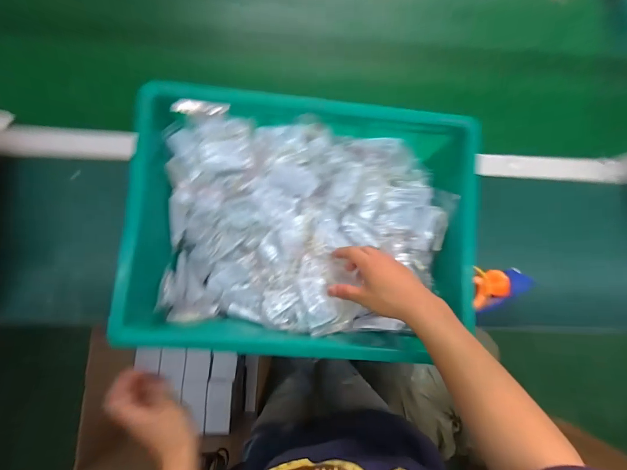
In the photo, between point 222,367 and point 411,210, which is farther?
point 222,367

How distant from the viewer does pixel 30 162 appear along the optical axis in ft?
1.935

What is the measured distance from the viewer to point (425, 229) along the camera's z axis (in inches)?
20.37

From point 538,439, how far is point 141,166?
0.550 m

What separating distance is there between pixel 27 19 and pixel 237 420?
1210 millimetres

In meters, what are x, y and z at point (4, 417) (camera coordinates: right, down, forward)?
(-1.240, 0.736, 1.306)

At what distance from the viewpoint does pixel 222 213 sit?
525mm

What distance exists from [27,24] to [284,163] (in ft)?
2.646

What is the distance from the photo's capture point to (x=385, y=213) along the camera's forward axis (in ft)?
1.712

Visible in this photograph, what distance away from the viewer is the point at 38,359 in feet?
4.520

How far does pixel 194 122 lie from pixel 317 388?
0.905m

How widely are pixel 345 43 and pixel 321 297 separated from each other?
27.65 inches

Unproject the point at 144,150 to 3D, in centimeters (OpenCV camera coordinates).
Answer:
(-22.9, -11.5, 44.5)

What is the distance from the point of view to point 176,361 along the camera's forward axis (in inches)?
37.99

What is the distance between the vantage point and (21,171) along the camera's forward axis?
1.910 feet

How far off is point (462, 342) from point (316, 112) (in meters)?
0.357

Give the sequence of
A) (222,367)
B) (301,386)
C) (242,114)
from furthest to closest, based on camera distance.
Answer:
(222,367), (301,386), (242,114)

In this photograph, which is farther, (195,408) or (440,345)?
(195,408)

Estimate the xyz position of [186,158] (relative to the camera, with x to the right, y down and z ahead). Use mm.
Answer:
(-191, -115, 493)

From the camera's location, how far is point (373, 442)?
0.480 meters

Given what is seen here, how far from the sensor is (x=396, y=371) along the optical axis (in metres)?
1.004

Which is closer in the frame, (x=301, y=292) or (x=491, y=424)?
(x=491, y=424)

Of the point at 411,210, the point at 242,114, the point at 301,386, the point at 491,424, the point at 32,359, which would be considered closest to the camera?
the point at 491,424
